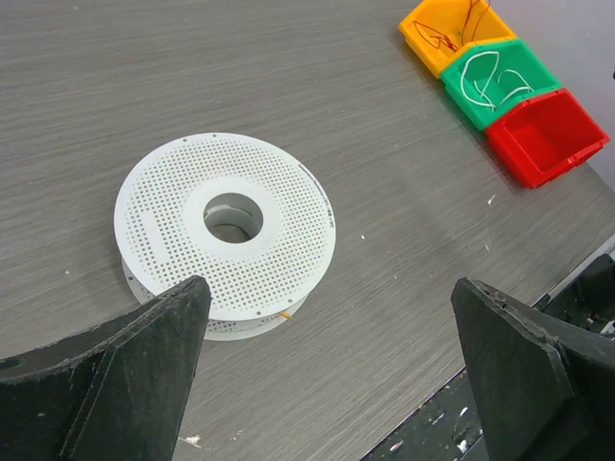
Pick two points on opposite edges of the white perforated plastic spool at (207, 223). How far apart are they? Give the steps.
Actual span ~ 19.4 cm
Opposite edges: (126, 178), (315, 284)
Apparent span = sqrt((315 - 126)**2 + (284 - 178)**2) = 217 px
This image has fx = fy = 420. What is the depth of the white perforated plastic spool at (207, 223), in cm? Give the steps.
Depth = focal length * actual span / apparent span = 420 * 19.4 / 217 = 37.5 cm
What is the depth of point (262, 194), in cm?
40.8
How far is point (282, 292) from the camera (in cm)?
36.6
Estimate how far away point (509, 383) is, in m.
0.101
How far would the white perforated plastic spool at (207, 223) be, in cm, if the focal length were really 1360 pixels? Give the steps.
Depth = focal length * actual span / apparent span = 1360 * 19.4 / 217 = 121.6 cm
